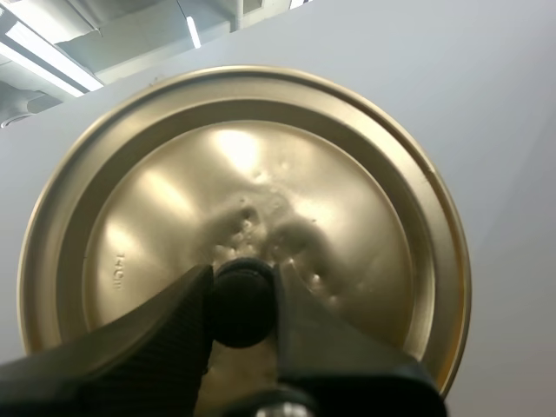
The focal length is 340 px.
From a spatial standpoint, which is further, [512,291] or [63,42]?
[63,42]

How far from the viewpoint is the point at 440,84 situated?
0.506m

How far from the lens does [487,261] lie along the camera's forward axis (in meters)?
0.527

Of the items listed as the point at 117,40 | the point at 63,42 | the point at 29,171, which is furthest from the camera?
the point at 117,40

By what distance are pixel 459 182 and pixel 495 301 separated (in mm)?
202

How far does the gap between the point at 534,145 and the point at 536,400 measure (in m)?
0.415

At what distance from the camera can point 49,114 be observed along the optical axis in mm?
455

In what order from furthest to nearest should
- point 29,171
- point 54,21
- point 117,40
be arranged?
point 117,40 → point 54,21 → point 29,171

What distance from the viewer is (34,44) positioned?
2.117m

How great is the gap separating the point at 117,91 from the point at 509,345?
70.9 cm

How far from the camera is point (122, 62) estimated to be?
2810 millimetres

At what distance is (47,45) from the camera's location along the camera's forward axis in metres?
2.201

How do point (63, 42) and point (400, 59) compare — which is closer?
point (400, 59)

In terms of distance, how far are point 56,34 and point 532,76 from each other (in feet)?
9.617

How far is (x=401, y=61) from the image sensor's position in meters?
0.500

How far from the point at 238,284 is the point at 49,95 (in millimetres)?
3722

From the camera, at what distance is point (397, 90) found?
50.0cm

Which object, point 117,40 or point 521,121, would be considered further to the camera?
point 117,40

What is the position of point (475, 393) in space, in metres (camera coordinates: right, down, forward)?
(0.307, 0.300, 0.536)

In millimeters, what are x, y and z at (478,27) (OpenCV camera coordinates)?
(296, -275, 510)

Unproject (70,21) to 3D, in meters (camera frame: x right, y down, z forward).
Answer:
(-1.516, -1.324, 2.375)

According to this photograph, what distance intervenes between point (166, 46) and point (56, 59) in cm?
82.3

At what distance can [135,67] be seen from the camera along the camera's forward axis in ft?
9.235
